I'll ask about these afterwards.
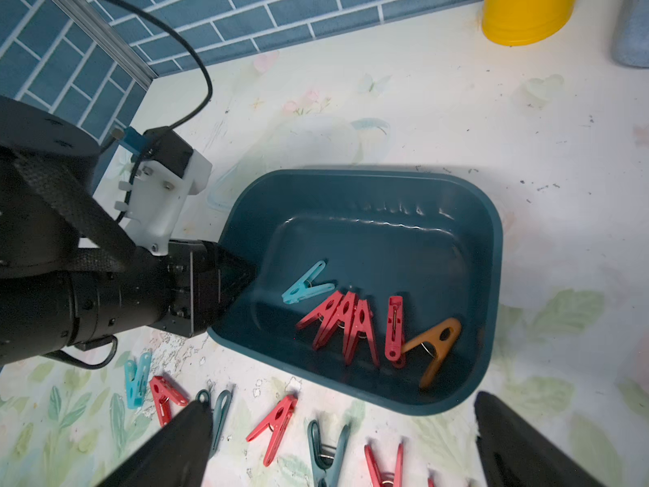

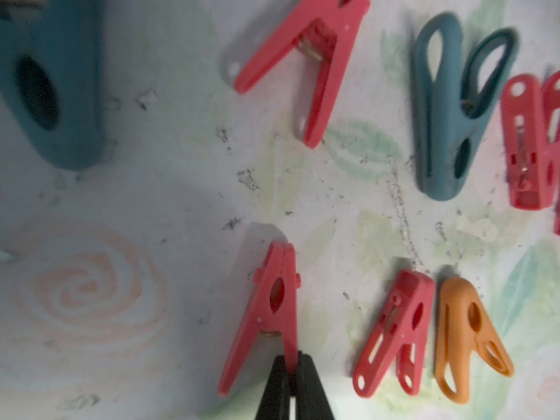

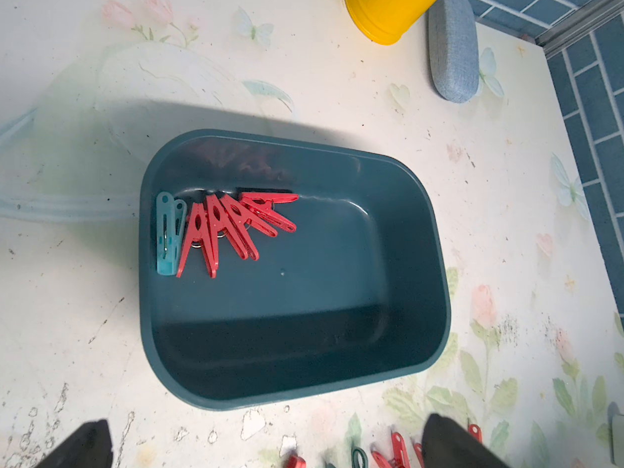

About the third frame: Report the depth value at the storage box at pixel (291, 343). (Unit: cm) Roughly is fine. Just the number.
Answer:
28
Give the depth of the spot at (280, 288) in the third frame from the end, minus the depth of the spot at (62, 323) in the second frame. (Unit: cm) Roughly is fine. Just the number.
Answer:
23
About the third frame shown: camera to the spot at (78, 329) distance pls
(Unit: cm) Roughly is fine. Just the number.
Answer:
21
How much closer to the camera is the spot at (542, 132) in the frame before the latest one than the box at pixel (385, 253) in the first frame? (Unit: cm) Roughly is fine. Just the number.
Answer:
19
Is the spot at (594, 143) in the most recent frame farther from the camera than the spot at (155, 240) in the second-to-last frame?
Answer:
Yes
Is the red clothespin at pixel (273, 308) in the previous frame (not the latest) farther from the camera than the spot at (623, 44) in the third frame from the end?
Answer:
No
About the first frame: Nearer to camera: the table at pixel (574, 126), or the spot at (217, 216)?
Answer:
table at pixel (574, 126)
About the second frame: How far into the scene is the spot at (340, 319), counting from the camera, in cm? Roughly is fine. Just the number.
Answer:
10
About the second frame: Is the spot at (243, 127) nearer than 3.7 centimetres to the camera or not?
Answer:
No
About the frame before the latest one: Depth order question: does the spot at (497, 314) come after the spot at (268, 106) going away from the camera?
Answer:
Yes
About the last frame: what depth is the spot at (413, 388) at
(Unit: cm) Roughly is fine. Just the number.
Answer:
35
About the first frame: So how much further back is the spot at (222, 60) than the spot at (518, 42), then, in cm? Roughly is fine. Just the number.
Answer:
28
